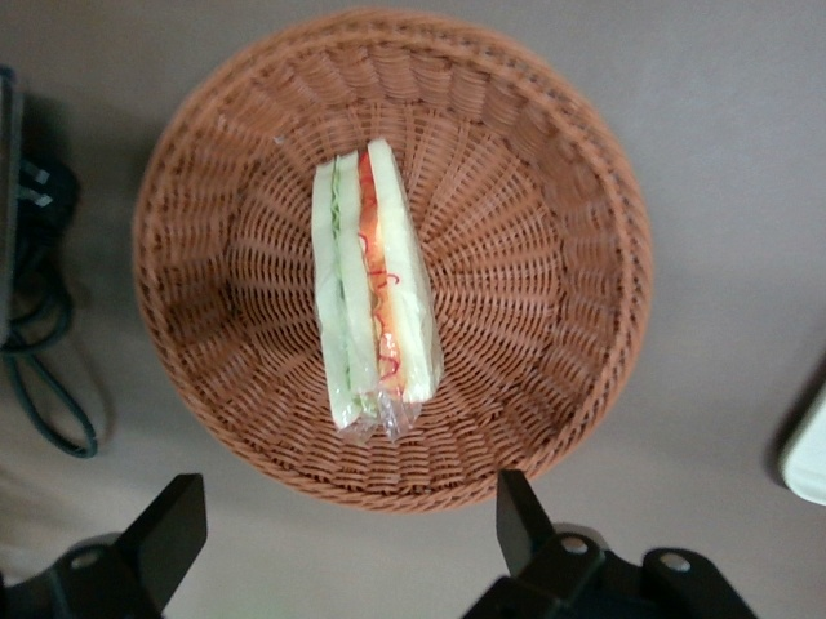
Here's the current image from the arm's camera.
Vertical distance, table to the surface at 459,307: 0.6 inches
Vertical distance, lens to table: 12.6 inches
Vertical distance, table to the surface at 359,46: 1.9 inches
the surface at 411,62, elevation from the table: 1.5 inches
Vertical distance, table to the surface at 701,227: 0.0 inches
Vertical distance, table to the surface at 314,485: 2.1 inches
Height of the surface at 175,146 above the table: 2.2 inches
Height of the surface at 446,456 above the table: 1.3 inches
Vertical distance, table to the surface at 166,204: 2.0 inches
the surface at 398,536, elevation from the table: 0.0 inches
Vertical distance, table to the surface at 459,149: 0.6 inches
